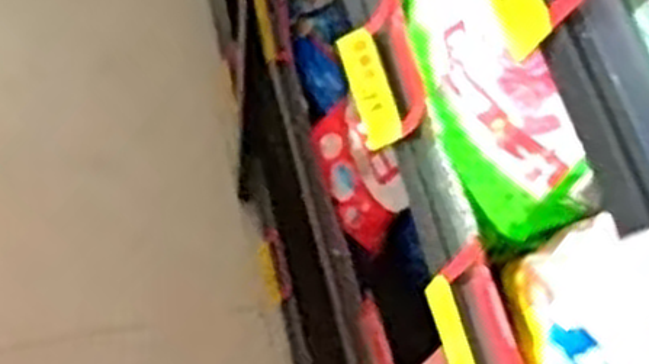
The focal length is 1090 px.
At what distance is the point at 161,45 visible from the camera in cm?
242.7

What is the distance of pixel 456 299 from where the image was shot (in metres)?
0.717

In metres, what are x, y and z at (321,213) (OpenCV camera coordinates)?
(-0.003, 0.036, 1.218)

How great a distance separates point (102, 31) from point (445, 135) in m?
1.818

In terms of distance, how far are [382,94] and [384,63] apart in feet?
0.086

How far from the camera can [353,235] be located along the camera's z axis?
44.58 inches

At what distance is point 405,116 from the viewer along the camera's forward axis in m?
0.784

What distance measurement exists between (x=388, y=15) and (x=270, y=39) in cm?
47.7

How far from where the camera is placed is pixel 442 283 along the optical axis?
725 mm

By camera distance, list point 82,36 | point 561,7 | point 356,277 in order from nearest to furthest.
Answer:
point 561,7 → point 356,277 → point 82,36

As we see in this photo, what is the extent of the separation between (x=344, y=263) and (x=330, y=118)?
162 mm

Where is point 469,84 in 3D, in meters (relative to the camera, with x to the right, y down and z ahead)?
(0.092, -0.062, 0.701)

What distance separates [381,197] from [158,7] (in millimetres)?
1486

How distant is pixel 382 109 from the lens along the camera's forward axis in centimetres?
79.9

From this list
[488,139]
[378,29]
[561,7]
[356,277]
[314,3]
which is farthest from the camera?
[314,3]

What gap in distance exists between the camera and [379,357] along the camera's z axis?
1031 millimetres

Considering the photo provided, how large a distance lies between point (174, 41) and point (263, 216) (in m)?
0.948

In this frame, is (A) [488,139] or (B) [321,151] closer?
(A) [488,139]

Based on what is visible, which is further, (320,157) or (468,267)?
(320,157)

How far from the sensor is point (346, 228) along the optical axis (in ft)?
3.736

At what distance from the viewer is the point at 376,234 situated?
1.117 meters

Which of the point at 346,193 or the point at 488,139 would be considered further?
the point at 346,193

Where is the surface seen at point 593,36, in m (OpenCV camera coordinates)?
(0.118, -0.064, 0.489)
